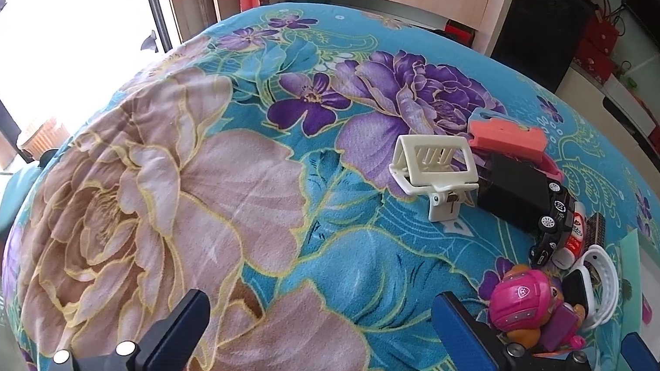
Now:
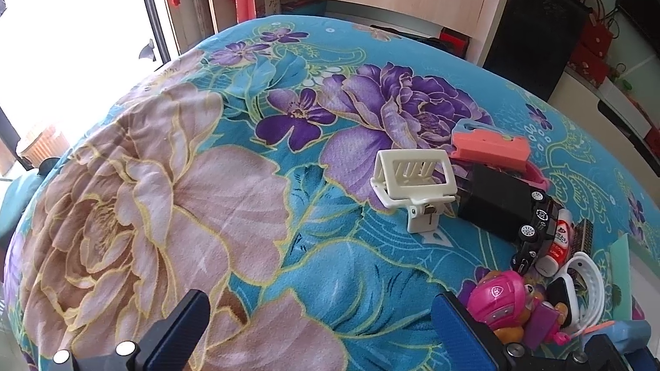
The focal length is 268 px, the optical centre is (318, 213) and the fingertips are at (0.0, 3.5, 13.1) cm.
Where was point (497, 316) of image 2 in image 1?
[519, 317]
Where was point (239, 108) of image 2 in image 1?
[249, 91]
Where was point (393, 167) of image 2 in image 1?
[414, 153]
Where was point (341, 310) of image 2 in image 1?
[363, 302]
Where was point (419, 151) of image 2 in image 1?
[440, 137]
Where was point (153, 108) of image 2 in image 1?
[158, 92]
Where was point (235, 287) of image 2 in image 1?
[248, 279]
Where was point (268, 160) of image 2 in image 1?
[281, 144]
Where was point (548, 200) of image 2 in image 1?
[565, 191]
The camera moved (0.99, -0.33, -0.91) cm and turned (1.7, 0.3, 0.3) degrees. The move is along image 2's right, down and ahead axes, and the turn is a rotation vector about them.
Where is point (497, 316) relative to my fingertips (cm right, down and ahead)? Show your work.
Same point in image 1: (519, 317)
Lens distortion: too large to triangulate
Depth ≈ 10.5 cm
Right of the camera ≈ 9.0 cm
Down from the camera ≈ 5.2 cm
From the fingertips = (right, down, depth) - fingertips = (9.0, 5.2, 10.5) - (0.0, 3.5, 13.1) = (9.0, 1.7, -2.6) cm
Would the fingertips close on that exact spot? no
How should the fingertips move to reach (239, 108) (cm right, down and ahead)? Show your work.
Same point in image 1: (249, 91)
Lens distortion: too large to triangulate
Depth ≈ 21.1 cm
Right of the camera ≈ -6.9 cm
Down from the camera ≈ -9.1 cm
From the fingertips = (right, down, depth) - fingertips = (-6.9, -9.1, 21.1) - (0.0, 3.5, 13.1) = (-6.9, -12.6, 8.0) cm
Would the fingertips close on that exact spot? no
